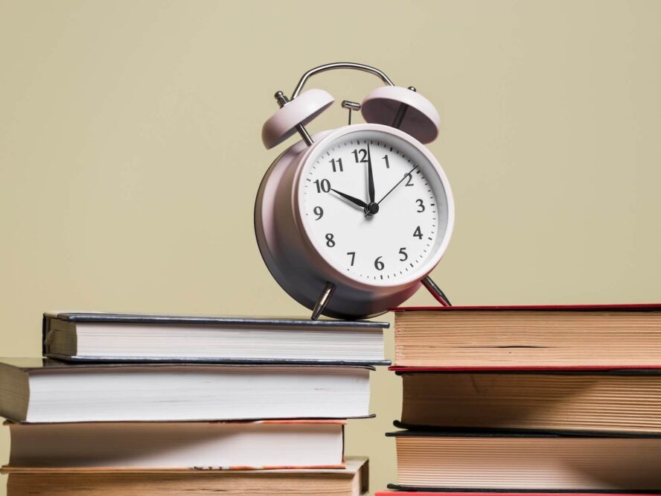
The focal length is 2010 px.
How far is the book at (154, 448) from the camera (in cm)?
120.4
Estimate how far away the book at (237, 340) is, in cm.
120.5
